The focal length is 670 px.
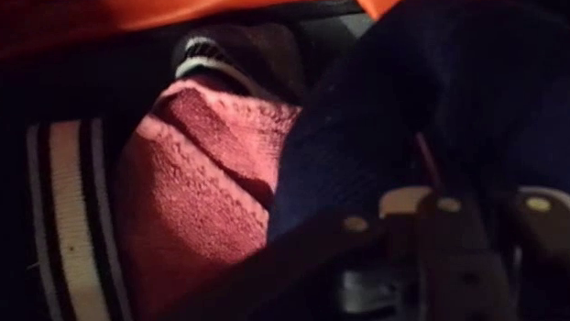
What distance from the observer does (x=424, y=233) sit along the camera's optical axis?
0.383 feet

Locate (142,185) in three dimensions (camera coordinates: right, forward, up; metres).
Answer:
(-0.066, 0.321, -0.011)

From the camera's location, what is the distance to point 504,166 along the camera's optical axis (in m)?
0.149

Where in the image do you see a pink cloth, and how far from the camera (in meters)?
(196, 182), 0.316 meters

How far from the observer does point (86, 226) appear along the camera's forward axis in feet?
1.006

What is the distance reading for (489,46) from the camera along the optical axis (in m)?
0.161

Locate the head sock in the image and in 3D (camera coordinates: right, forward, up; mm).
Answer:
(561, 99), at (67, 157, 15)

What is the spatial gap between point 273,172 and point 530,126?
0.167 metres

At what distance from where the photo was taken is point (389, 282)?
12.2 cm

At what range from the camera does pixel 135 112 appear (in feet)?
1.171

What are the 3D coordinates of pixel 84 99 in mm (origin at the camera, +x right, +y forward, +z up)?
(-104, 360, 32)

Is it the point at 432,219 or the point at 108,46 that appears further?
the point at 108,46

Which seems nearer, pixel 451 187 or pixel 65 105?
pixel 451 187

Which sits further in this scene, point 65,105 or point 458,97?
point 65,105

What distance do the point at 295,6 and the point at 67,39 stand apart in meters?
0.119

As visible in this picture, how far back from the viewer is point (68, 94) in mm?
360

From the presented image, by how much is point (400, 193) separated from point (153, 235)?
0.200 metres

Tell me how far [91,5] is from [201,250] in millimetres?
134

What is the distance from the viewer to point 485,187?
145mm
